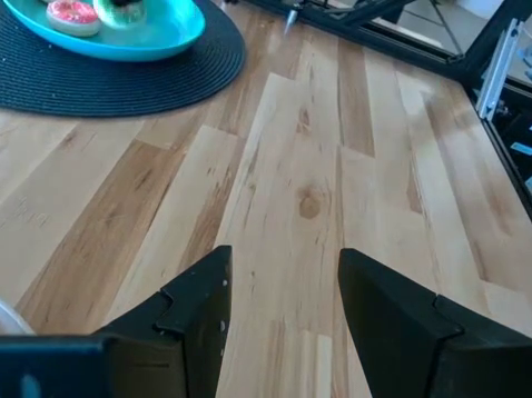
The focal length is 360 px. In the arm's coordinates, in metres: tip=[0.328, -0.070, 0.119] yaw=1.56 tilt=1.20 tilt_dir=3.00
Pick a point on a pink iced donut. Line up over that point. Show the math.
Pink iced donut: at (74, 20)
Where the gripper would land: below the image
Error right in the image ≈ -0.176 m
Error up in the image ≈ 0.305 m
Image right, in the arm's axes = (cos(yaw), sin(yaw)) = (cos(1.56), sin(1.56)) = (0.011, 1.000)
Image up, in the arm's axes = (-sin(yaw), cos(yaw)) = (-1.000, 0.011)
Move = error right × image right + error up × image up = -0.176 × (0.011, 1.000) + 0.305 × (-1.000, 0.011) = (-0.307, -0.173) m
Goal = tip + move = (0.328, -0.070) + (-0.307, -0.173) = (0.021, -0.243) m
Length of the move = √((-0.307)² + (-0.173)²) = 0.352 m
Lined up already (within 0.02 m)? 0.352 ≥ 0.02, so no
